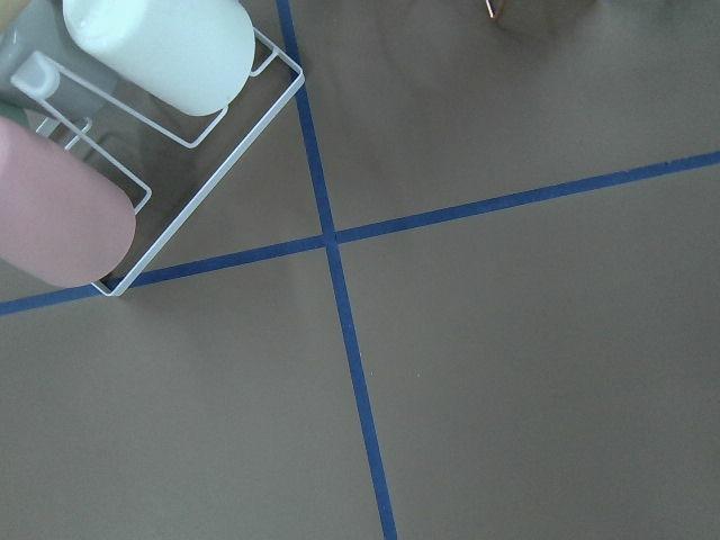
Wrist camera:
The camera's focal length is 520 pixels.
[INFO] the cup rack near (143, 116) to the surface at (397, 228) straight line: 21.2 centimetres.
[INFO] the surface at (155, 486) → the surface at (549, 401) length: 31.0 centimetres.
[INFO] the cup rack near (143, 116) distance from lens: 39.8 centimetres.
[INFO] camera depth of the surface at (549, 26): 42.0 centimetres.
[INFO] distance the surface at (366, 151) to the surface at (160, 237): 17.7 centimetres.
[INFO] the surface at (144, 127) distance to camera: 42.2 centimetres.
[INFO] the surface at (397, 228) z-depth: 41.2 centimetres.
